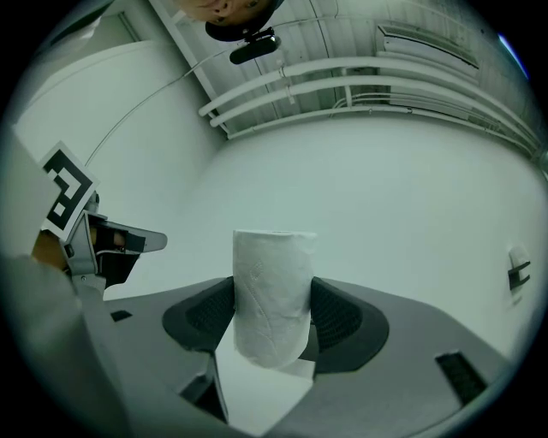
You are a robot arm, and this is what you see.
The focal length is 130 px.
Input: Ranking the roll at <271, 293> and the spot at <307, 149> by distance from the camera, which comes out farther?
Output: The spot at <307, 149>.
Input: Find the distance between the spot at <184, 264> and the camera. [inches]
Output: Roughly 28.0 inches.
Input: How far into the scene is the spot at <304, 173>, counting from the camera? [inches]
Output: Roughly 31.4 inches.
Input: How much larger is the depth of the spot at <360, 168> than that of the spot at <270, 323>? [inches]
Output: Roughly 23.4 inches.
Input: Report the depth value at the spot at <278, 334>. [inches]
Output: Roughly 3.0 inches.
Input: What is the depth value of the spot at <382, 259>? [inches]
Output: Roughly 16.1 inches.
